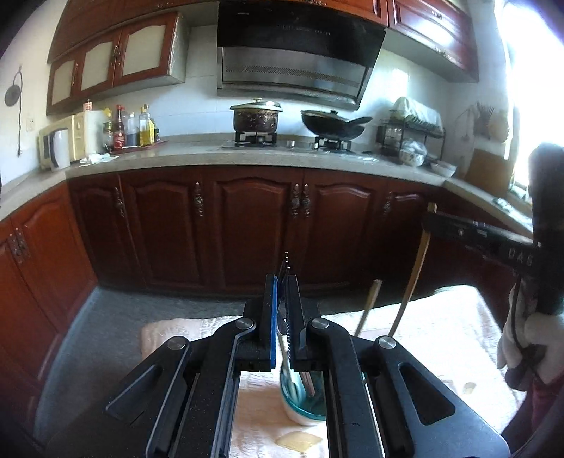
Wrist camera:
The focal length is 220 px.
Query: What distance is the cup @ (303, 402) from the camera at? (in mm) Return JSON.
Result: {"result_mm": 220}
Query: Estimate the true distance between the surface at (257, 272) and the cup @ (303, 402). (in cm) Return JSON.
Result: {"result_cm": 85.8}
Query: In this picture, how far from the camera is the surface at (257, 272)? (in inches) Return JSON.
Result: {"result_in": 42.0}
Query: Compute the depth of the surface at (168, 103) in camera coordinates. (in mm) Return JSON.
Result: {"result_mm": 1118}
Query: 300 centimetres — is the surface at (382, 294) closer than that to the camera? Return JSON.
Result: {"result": true}
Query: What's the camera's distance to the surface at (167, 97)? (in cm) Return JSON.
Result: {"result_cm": 109.9}
